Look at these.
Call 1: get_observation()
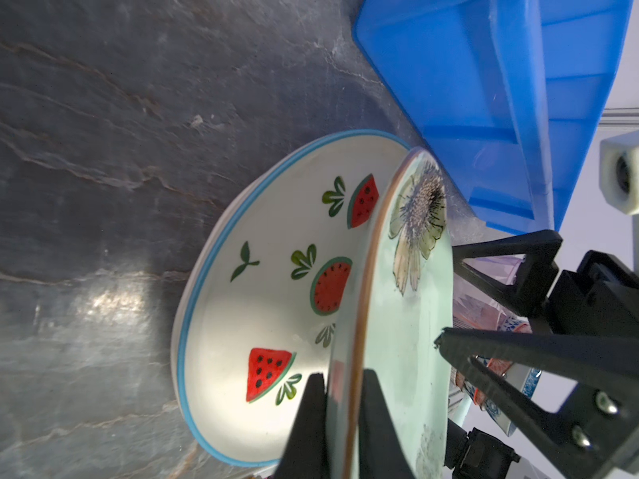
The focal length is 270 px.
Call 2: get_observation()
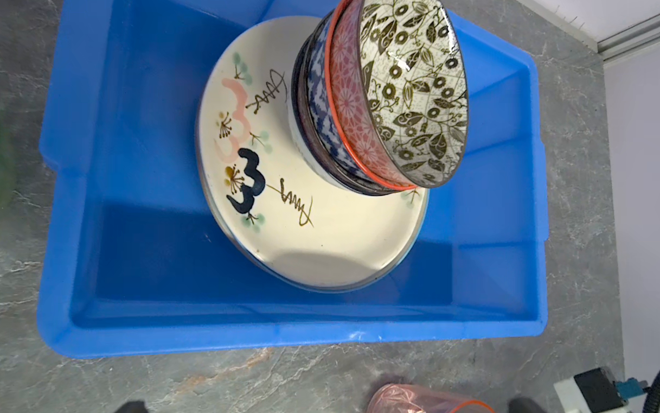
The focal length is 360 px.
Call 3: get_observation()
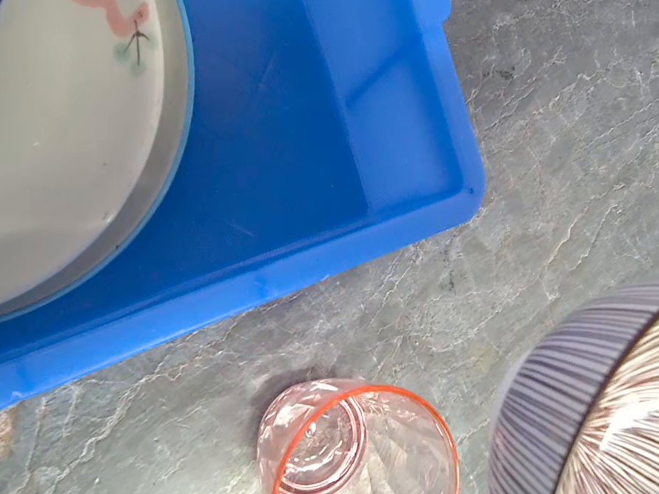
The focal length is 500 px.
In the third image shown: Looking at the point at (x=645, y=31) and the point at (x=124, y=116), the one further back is the point at (x=645, y=31).
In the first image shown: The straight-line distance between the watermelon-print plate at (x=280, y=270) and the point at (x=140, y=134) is 8.3 cm.
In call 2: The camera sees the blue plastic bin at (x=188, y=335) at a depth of 17.7 cm.
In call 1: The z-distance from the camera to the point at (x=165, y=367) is 14.5 cm.
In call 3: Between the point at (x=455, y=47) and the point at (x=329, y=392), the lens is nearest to the point at (x=329, y=392).
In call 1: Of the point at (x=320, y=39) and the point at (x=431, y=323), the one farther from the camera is the point at (x=431, y=323).
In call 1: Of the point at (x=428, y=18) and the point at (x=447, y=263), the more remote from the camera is the point at (x=447, y=263).
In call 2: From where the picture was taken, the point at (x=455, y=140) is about 25.2 cm away.
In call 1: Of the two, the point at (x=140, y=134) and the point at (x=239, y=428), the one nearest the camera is the point at (x=140, y=134).
